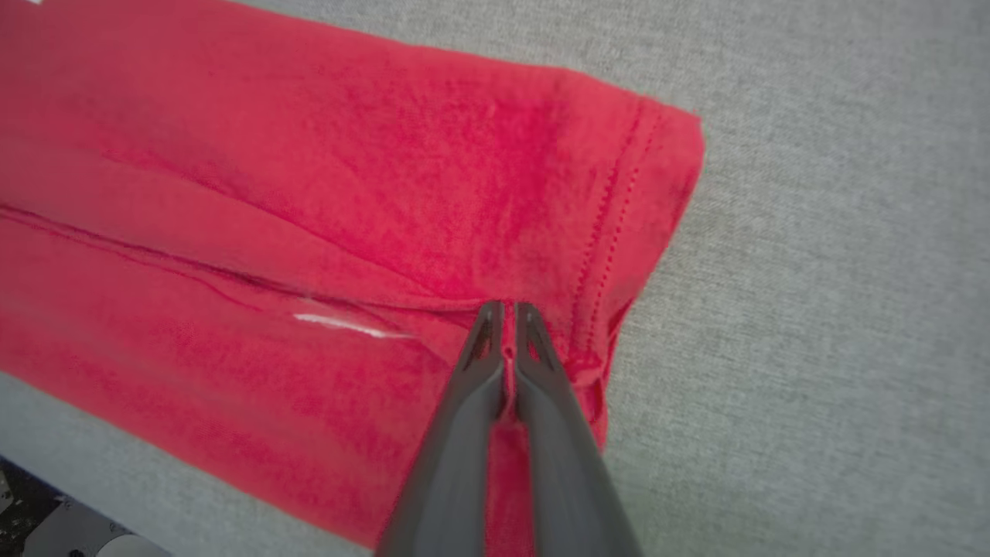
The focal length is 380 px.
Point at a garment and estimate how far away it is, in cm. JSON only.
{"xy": [290, 182], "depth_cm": 11.5}
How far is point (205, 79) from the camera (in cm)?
12.0
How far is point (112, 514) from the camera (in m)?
0.13
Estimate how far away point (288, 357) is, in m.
0.11
